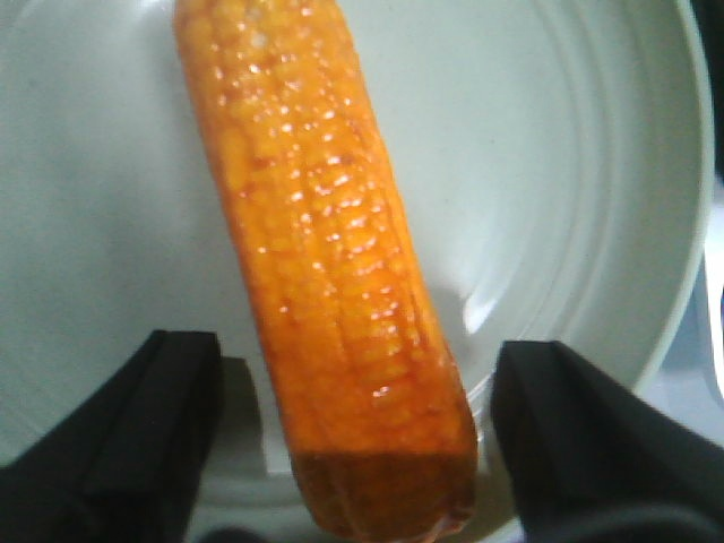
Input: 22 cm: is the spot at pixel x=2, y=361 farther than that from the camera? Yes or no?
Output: no
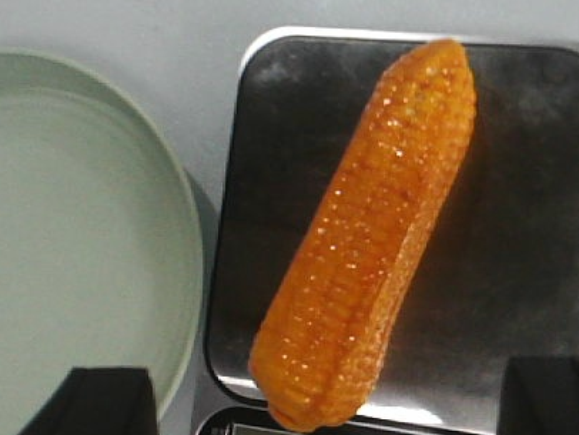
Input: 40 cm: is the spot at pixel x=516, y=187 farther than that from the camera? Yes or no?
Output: no
